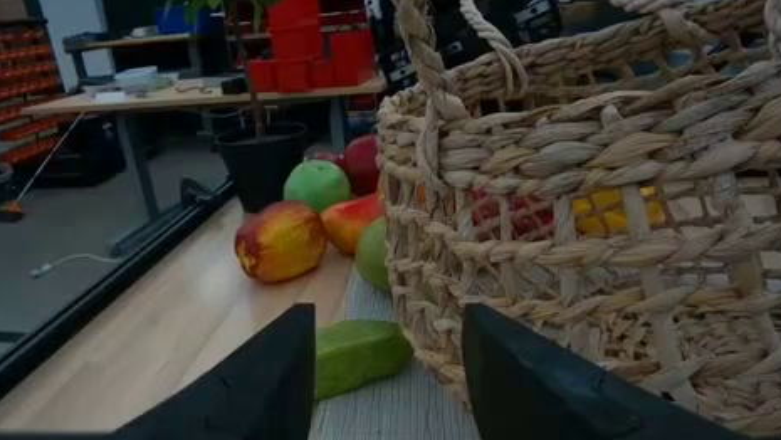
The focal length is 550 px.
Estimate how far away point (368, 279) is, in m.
0.49
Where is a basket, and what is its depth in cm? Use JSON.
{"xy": [689, 177], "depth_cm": 16.7}
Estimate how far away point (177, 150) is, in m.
4.28
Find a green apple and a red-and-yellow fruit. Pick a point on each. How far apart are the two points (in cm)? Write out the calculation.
Green apple: at (316, 185), depth: about 62.7 cm
Red-and-yellow fruit: at (279, 244), depth: about 51.5 cm
Gap in the image plane: about 7.2 cm
Depth gap = 62.7 - 51.5 = 11.2 cm
Straight-line distance = sqrt(gap in the image plane^2 + depth gap^2) = sqrt(7.2^2 + 11.2^2) = 13.3 cm
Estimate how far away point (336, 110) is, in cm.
271.8
